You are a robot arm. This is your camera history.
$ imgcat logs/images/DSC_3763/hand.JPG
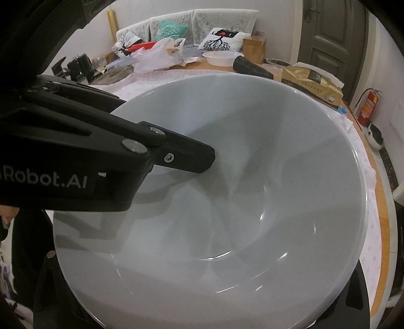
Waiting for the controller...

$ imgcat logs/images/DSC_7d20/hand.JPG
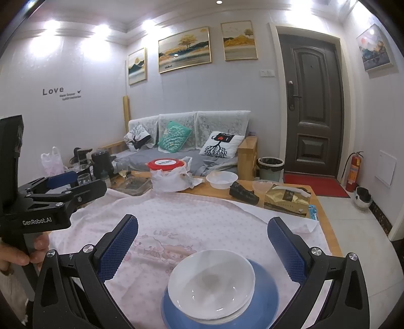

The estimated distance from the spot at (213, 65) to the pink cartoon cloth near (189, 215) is 182.2 centimeters.
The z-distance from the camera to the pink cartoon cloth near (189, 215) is 50.3 centimeters.
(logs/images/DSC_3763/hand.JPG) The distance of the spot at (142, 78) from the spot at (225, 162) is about 47.1 centimeters.
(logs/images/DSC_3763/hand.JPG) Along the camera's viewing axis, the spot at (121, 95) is 34.3 centimeters out.
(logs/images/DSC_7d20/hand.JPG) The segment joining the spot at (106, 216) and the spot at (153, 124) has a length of 179.7 centimeters.
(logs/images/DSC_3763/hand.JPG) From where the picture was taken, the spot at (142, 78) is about 41.1 centimeters away.
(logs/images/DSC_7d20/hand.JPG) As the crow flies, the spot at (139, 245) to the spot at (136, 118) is 233.1 centimeters.
